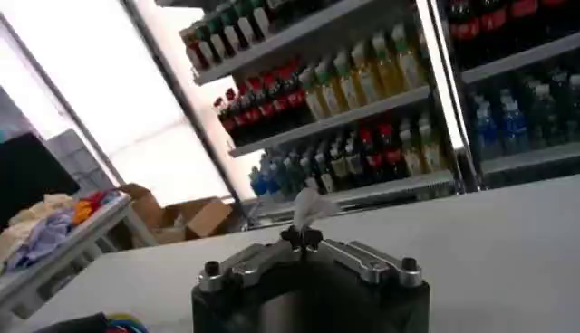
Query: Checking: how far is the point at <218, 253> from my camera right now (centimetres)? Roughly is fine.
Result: About 51cm.
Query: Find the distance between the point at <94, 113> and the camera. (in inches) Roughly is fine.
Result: About 100in.
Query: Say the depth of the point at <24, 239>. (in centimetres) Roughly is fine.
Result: About 102cm.
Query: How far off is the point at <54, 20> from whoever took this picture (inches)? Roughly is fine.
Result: About 86in.
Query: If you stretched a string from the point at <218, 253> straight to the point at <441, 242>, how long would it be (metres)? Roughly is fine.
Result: About 0.35m.
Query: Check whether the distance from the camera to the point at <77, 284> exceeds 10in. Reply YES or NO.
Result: YES.
